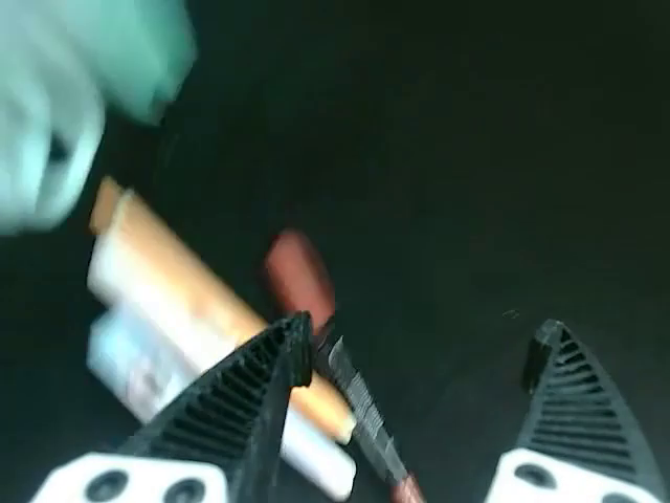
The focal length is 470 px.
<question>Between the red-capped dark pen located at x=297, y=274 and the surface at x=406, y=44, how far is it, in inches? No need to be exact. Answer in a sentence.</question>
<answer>Going straight from the surface at x=406, y=44 to the red-capped dark pen located at x=297, y=274 covers 6 inches.</answer>
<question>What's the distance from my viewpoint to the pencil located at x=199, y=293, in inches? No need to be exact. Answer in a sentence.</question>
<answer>The pencil located at x=199, y=293 lies at roughly 8 inches from the camera.</answer>
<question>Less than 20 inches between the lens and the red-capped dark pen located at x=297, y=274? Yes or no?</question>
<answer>Yes</answer>
